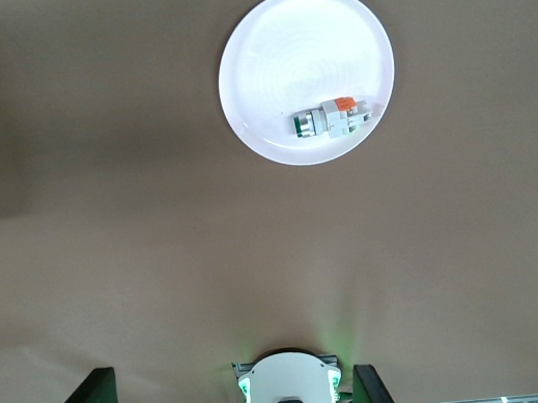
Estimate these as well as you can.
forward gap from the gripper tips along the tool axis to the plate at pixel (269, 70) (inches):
11.3
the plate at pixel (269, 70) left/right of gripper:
right
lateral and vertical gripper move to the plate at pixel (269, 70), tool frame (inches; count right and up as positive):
[0.8, 7.7]
